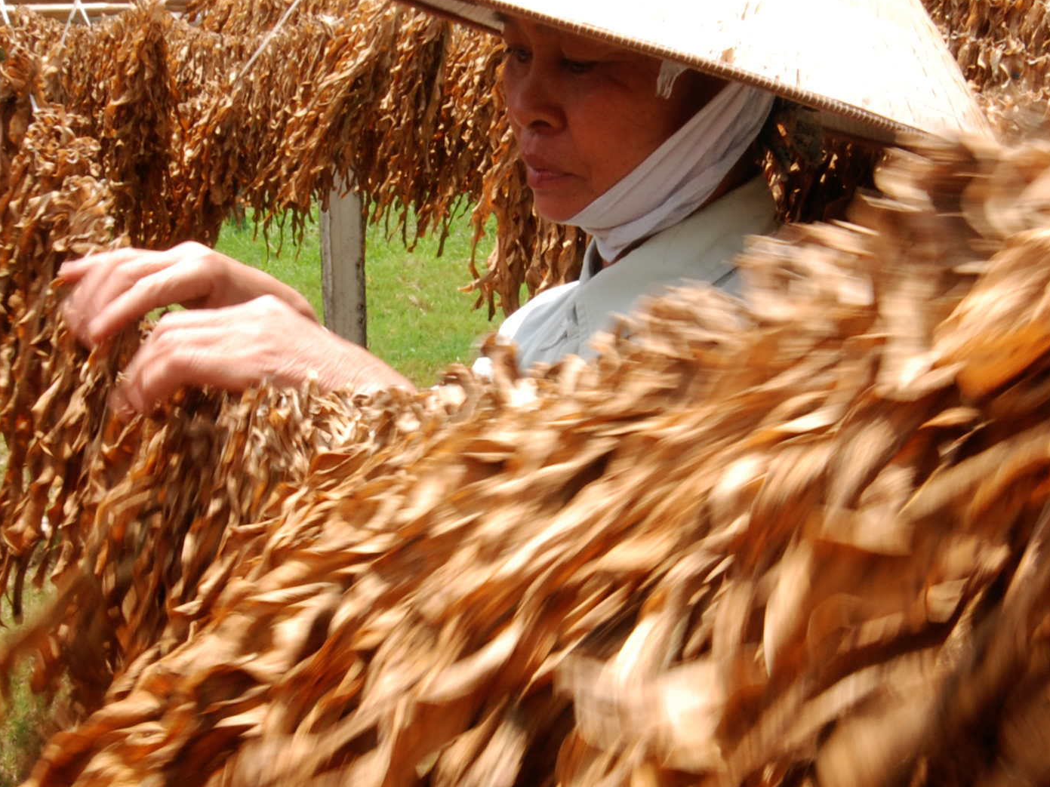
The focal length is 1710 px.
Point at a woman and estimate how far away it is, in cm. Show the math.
Pixel: (574, 168)
Endpoints: (88, 344), (773, 110)
Size in pixels = √((773 - 88)² + (344 - 110)²) = 724 px
Physical size ≈ 48.1 cm
Distance from the camera = focal length × physical size / size in pixels = 1710 × 48.1 / 724 = 113.6 cm
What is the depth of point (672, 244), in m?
1.105
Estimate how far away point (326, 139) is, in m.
2.646
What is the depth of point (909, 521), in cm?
53.5
